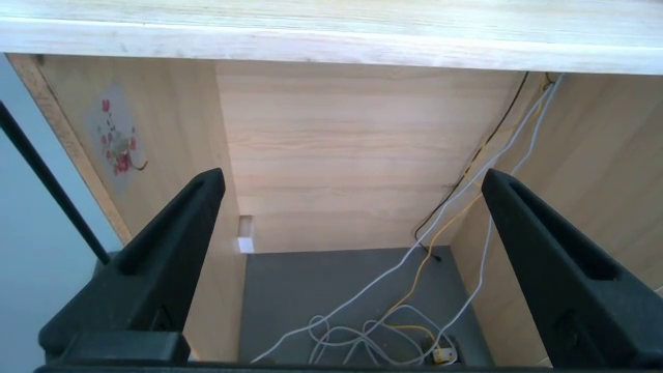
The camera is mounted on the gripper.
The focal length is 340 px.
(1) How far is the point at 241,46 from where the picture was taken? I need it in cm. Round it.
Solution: 20 cm
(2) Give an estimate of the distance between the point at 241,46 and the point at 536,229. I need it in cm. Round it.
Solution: 18 cm
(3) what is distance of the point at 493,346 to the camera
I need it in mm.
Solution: 992 mm
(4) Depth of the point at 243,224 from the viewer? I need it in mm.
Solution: 989 mm
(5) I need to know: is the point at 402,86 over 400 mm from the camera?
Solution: Yes
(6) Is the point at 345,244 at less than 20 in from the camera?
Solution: No
